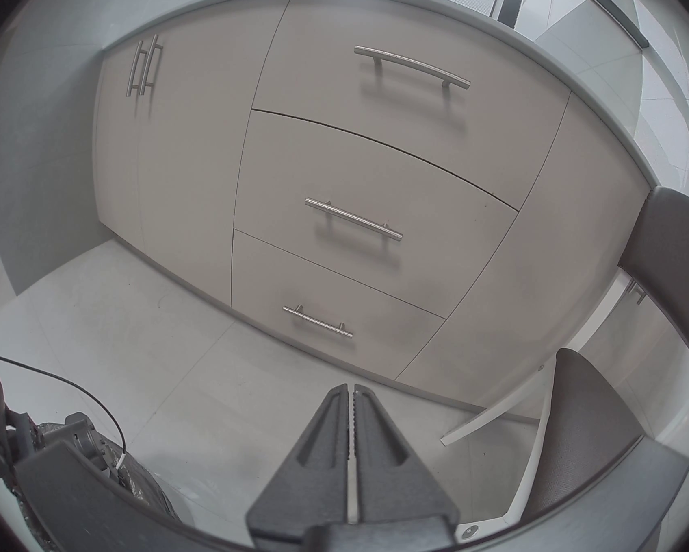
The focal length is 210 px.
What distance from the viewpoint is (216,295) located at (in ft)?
1.640

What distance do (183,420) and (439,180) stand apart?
0.663 m

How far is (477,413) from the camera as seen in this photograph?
0.573 m

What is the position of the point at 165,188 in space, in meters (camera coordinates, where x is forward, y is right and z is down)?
(0.382, -0.423, -0.205)

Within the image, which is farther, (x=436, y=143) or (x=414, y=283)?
(x=414, y=283)

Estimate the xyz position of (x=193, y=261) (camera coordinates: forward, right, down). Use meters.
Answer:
(0.465, -0.383, -0.036)

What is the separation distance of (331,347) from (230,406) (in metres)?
0.279

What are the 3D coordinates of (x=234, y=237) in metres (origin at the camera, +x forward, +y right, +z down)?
(0.396, -0.223, -0.078)

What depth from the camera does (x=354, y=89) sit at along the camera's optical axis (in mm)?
231

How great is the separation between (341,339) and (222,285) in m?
0.316

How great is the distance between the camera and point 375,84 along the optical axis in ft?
0.727

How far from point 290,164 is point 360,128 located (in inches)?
4.73

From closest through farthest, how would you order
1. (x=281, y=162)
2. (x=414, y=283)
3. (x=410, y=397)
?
(x=281, y=162)
(x=414, y=283)
(x=410, y=397)

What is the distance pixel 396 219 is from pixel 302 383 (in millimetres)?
469

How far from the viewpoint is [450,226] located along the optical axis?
291 mm

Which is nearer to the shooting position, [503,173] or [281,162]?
[503,173]

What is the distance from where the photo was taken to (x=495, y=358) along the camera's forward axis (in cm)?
38.4

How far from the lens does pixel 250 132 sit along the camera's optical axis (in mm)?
290

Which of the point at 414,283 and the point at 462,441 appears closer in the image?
the point at 414,283

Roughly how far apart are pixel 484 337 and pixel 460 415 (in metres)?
0.400

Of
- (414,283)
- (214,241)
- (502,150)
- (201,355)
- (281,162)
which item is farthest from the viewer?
(201,355)

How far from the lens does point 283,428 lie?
40.7cm

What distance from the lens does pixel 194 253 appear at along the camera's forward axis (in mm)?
449
